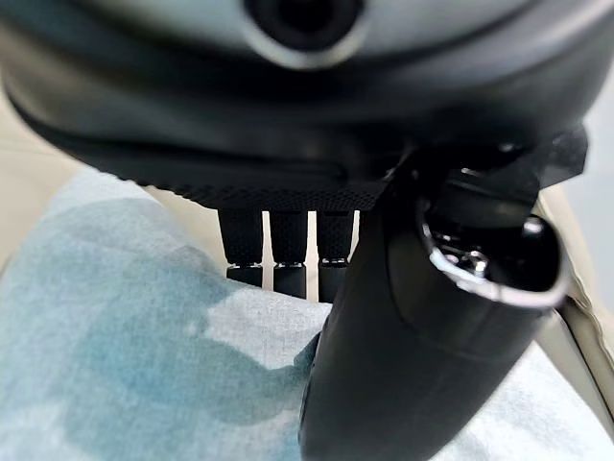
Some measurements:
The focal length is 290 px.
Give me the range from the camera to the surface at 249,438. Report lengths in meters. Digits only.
0.101
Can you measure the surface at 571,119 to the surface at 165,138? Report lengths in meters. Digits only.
0.085
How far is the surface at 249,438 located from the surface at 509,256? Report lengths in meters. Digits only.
0.100
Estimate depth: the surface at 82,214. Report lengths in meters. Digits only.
0.140
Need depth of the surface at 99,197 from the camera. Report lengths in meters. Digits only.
0.146
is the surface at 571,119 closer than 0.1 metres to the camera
yes
